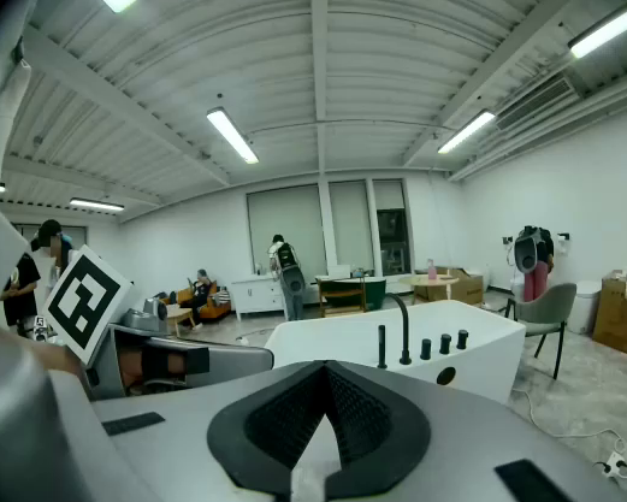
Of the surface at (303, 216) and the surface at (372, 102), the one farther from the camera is the surface at (303, 216).
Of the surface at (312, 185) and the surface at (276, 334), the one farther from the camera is the surface at (312, 185).
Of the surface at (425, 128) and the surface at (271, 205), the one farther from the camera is the surface at (271, 205).
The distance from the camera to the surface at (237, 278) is 3.5m.
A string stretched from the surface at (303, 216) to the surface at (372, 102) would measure 2.3m.
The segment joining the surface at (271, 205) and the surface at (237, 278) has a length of 1.6m.
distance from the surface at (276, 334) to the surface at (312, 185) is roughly 3.1m
